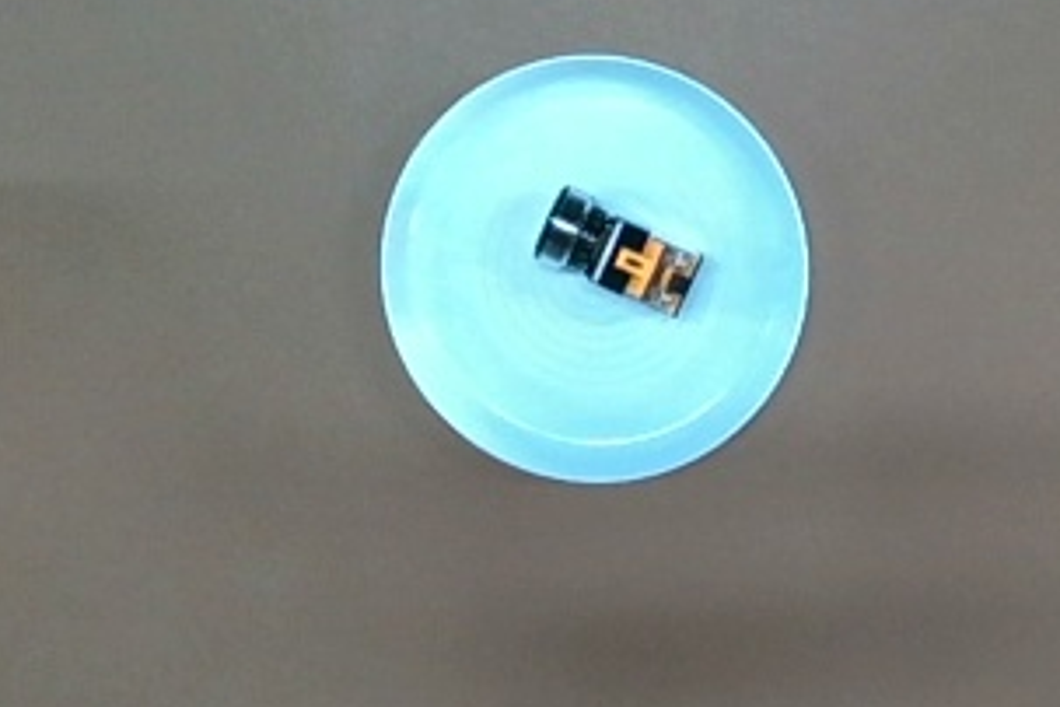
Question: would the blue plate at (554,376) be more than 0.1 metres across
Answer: Yes

